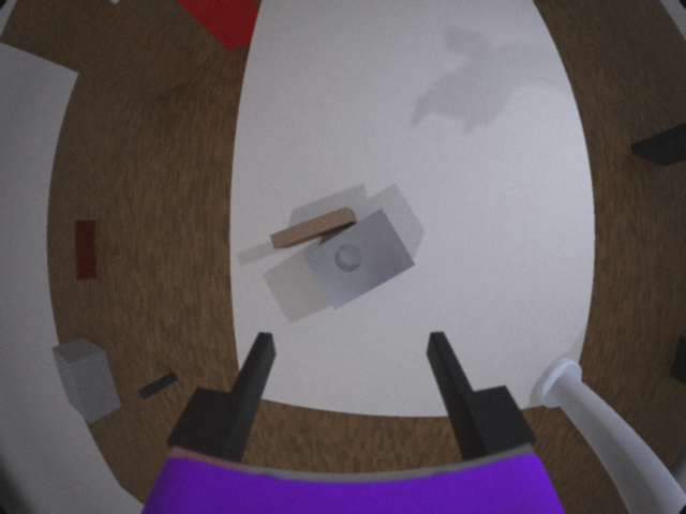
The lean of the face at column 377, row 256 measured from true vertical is 90 deg.
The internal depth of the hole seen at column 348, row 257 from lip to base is 1.0 cm.
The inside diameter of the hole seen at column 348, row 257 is 3.3 cm.
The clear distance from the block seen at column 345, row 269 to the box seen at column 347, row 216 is 0.5 cm.
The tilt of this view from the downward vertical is 11 deg.
